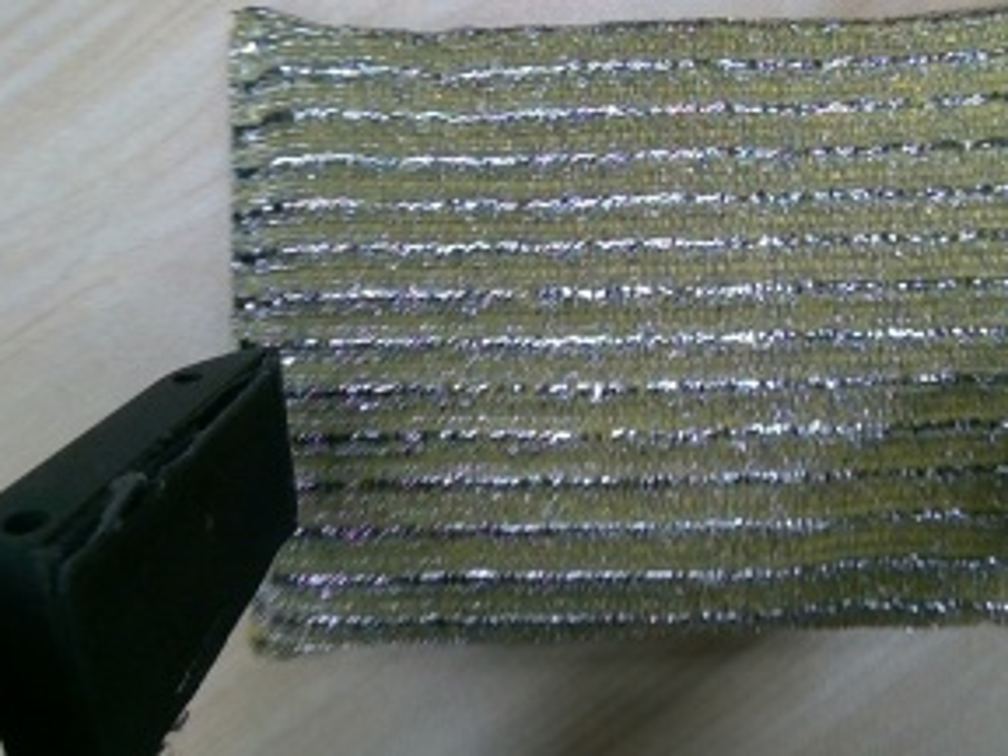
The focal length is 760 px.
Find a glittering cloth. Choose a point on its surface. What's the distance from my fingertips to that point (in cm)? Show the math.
Where the fingertips would meet: at (660, 386), depth ~ 11.4 cm
Glittering cloth: at (680, 274), depth ~ 11.7 cm
Forward = object depth - fingertip depth = 11.7 - 11.4 = 0.3 cm
Right of the fingertips ~ 0.3 cm
Down from the fingertips ~ -1.7 cm
Straight-line distance = sqrt(forward**2 + right**2 + down**2) = sqrt(0.3**2 + 0.3**2 + (-1.7)**2) = 1.8 cm
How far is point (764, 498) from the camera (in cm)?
11.6
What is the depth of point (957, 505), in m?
0.115
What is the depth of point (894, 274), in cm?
11.6
